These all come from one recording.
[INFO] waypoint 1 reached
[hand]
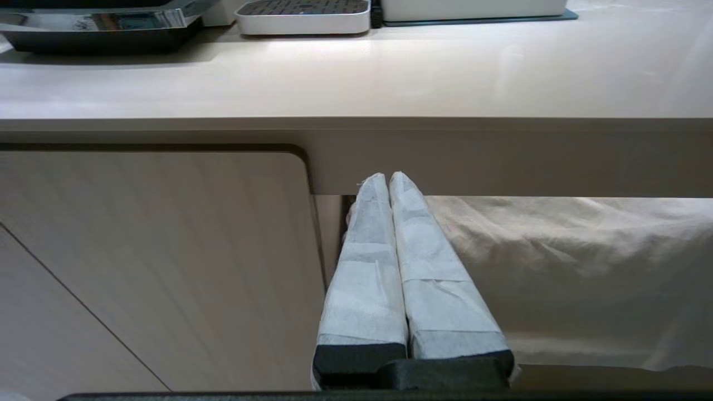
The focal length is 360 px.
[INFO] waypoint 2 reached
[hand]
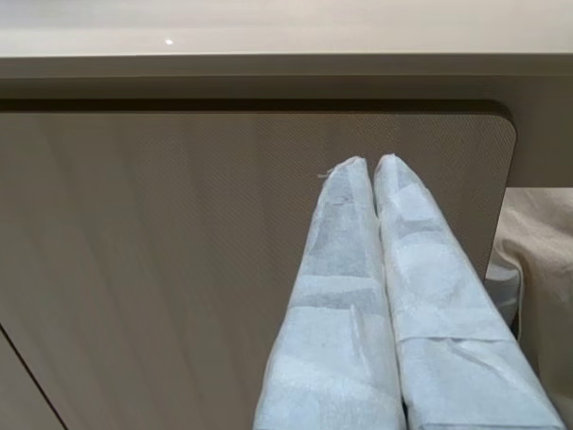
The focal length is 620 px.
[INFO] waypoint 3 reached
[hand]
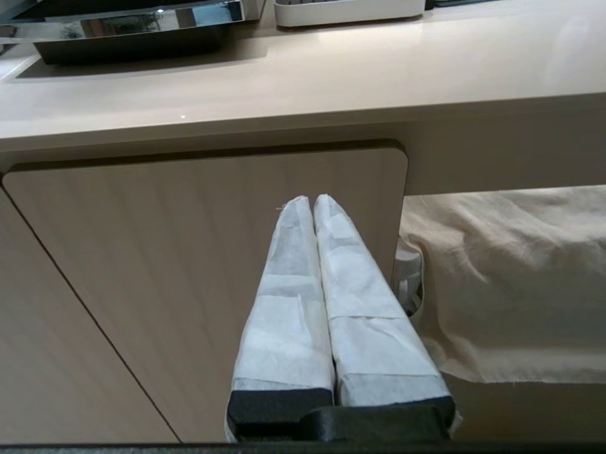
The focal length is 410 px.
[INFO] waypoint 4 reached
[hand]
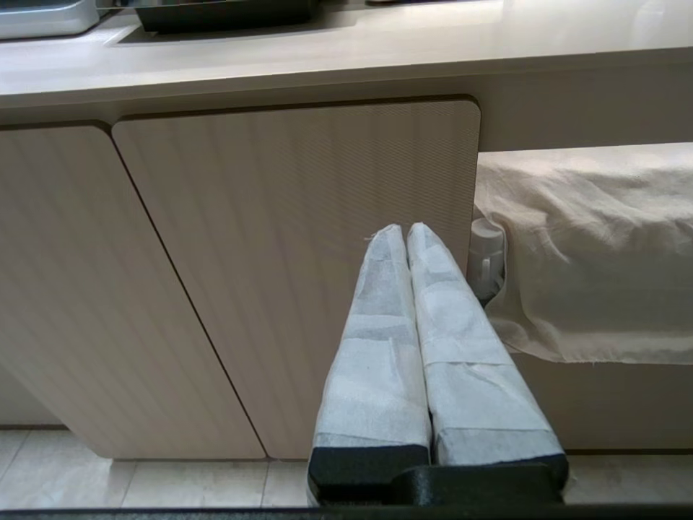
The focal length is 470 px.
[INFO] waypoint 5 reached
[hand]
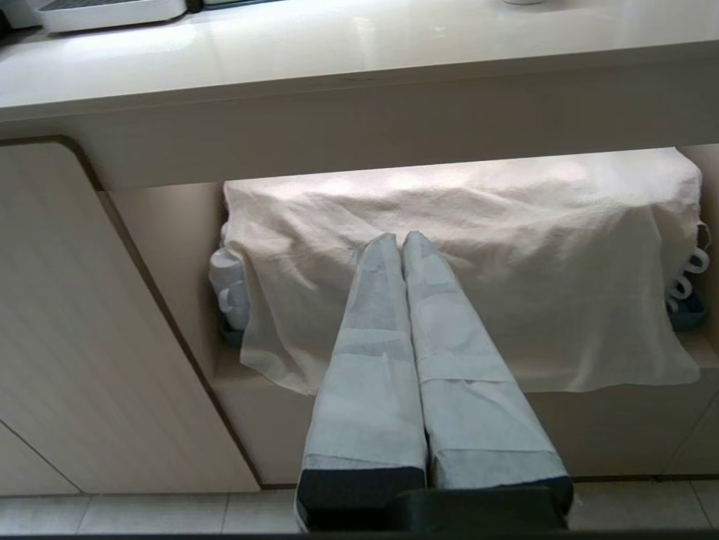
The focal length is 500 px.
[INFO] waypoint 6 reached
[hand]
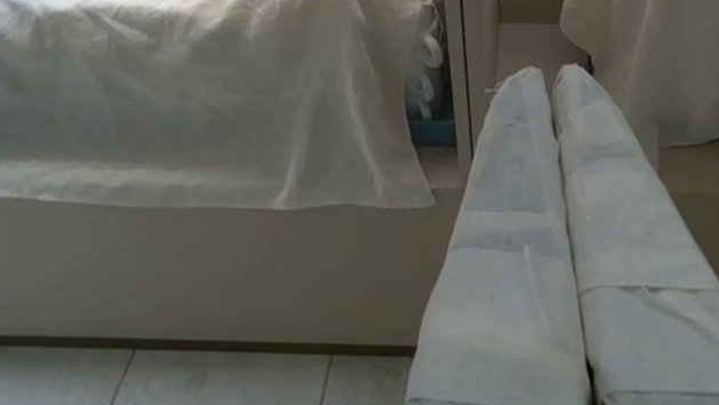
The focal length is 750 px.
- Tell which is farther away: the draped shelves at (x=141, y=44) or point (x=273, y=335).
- Point (x=273, y=335).
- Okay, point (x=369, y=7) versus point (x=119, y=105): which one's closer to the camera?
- Point (x=369, y=7).
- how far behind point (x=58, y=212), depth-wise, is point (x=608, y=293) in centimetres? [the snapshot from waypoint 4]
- 14.9cm.
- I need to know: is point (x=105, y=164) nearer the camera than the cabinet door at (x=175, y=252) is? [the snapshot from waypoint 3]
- Yes.
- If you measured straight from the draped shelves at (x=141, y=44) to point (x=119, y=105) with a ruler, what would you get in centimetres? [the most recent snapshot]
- 8.9cm.
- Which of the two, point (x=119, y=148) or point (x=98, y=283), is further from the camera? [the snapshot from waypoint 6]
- Point (x=98, y=283).
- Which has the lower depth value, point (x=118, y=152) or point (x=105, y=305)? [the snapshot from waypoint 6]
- Point (x=118, y=152).
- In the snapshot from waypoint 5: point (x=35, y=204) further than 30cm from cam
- Yes.
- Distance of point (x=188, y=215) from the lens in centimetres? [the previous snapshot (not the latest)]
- 73.6cm.
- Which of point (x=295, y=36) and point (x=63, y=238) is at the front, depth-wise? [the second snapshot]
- Point (x=295, y=36).
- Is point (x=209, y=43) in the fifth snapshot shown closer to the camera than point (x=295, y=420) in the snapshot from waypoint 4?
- Yes.
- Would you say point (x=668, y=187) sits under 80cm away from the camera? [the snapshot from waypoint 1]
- Yes.
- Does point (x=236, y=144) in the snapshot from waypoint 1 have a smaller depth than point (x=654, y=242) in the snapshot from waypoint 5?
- Yes.
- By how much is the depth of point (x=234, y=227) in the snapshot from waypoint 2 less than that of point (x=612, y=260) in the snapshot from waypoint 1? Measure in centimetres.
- 19.2cm.
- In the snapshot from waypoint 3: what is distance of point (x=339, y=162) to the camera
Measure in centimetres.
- 38.6cm.
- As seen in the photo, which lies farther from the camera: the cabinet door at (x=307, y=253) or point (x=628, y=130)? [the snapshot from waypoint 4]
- The cabinet door at (x=307, y=253).
